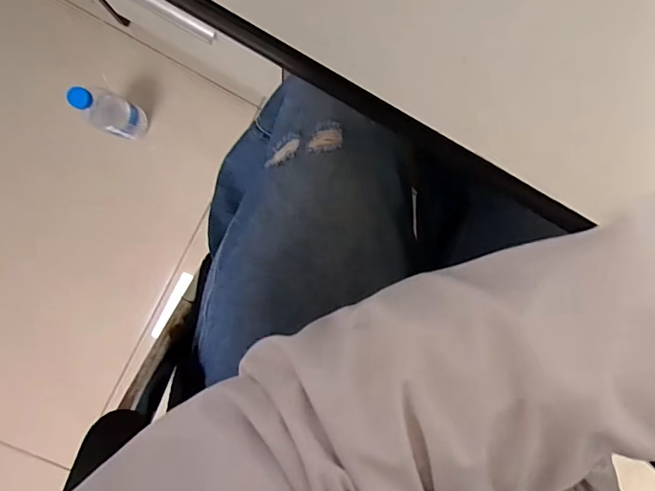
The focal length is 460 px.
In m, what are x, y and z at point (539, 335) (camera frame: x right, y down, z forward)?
(0.073, 0.031, 0.158)

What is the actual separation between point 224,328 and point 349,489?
0.784 ft

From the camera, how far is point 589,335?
153 mm

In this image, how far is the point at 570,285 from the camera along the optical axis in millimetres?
165

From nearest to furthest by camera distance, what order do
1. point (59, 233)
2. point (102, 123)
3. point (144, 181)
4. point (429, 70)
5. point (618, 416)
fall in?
1. point (618, 416)
2. point (429, 70)
3. point (59, 233)
4. point (102, 123)
5. point (144, 181)

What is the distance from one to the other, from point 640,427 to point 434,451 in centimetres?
6.7

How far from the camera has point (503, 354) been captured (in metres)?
0.163

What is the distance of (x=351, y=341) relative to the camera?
0.189m

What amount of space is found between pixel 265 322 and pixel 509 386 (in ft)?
0.748

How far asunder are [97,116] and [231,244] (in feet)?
1.541

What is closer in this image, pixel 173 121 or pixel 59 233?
pixel 59 233

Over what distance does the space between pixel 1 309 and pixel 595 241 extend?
1.790 ft

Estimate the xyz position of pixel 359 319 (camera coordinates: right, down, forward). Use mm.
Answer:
(14, 32, 200)

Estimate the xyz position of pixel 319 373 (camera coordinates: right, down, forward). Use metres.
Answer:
(-0.003, 0.050, 0.180)

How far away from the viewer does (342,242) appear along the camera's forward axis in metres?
0.381

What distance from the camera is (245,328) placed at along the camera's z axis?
1.195ft

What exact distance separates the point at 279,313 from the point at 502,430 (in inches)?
8.66

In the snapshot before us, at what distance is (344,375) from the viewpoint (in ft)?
0.582

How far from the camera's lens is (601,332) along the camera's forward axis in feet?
0.498

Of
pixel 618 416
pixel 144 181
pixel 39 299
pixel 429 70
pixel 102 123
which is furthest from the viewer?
pixel 144 181

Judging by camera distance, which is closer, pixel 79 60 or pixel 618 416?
pixel 618 416

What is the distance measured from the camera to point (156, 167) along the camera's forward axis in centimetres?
85.3
